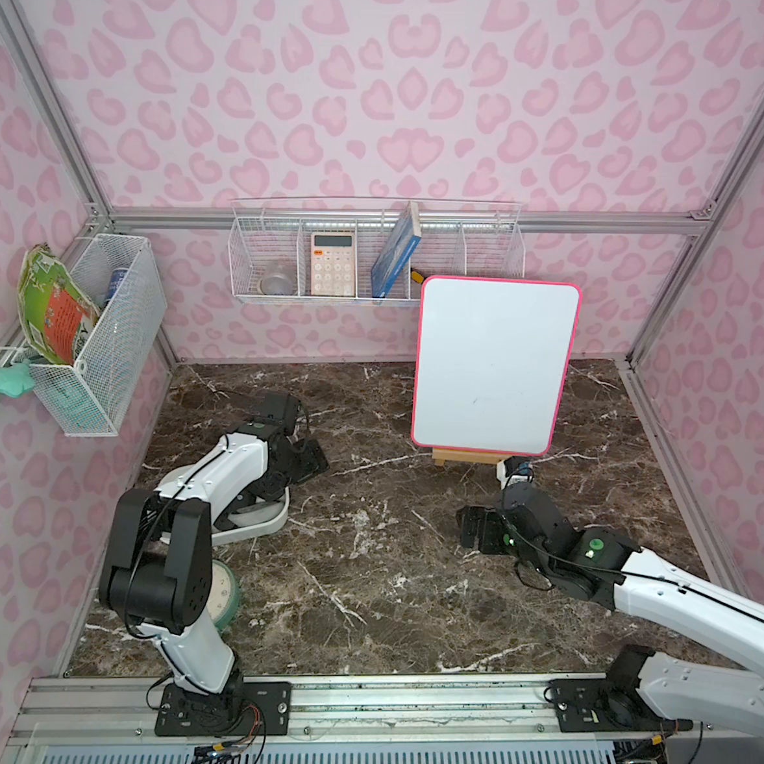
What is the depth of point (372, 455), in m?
1.05
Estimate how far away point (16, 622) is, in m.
0.75
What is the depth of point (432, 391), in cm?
95.0
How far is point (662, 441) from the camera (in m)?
1.10
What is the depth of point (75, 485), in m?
0.90
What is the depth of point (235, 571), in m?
0.89
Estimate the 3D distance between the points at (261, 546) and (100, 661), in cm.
30.7
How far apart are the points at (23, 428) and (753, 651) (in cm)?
99.3
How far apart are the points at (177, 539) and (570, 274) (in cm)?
97.5
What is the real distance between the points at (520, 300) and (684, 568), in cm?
57.5
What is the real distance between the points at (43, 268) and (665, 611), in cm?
93.1
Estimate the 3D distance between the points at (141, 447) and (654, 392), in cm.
124.7
